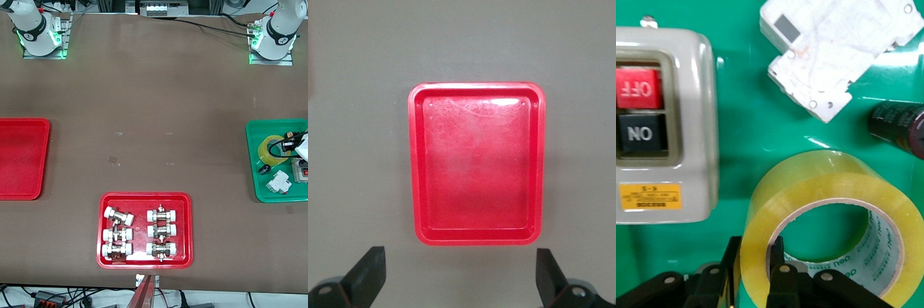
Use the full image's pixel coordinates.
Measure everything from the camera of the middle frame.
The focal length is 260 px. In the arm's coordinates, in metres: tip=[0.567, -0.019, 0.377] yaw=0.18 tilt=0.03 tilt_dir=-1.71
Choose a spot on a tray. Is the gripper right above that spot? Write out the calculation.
Tray: at (475, 166)
Where the gripper would land: (474, 163)
Offset right in the image ~ 0.002 m
Offset up in the image ~ -0.007 m
Image right, in the arm's axes = (cos(yaw), sin(yaw)) = (cos(0.18), sin(0.18)) = (0.984, 0.179)
Image up, in the arm's axes = (-sin(yaw), cos(yaw)) = (-0.179, 0.984)
Move = offset right * image right + offset up * image up = 0.002 * (0.984, 0.179) + (-0.007) * (-0.179, 0.984) = (0.003, -0.007) m
Goal = tip + move = (0.567, -0.019) + (0.003, -0.007) = (0.570, -0.026) m
Distance to move = sqrt(0.003**2 + (-0.007)**2) = 0.008 m
Lined up (within 0.02 m)? 0.008 < 0.02, so yes
